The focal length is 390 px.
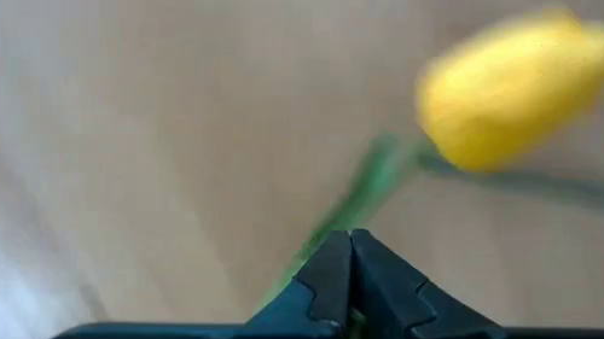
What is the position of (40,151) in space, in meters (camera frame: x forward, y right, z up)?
(0.219, -0.145, 0.010)

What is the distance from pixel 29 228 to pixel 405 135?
0.748 feet

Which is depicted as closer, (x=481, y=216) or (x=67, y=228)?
(x=481, y=216)

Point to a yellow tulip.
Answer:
(515, 81)

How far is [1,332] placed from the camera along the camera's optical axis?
27.8 centimetres

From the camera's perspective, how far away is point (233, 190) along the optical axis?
7.89 inches

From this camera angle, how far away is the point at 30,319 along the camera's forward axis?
0.877 feet

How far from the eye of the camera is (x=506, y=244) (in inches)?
6.97

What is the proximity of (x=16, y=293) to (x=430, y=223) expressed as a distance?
0.270m

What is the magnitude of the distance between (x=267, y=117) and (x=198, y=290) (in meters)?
0.112

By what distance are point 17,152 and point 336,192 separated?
18.1cm

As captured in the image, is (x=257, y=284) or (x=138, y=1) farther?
(x=257, y=284)

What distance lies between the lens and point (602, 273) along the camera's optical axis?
6.74 inches

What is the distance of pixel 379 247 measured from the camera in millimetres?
92

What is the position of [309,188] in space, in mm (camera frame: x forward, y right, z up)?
(191, 4, -10)

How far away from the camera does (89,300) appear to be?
0.817ft

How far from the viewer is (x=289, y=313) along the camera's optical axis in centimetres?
6.0

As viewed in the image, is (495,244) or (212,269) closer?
(495,244)
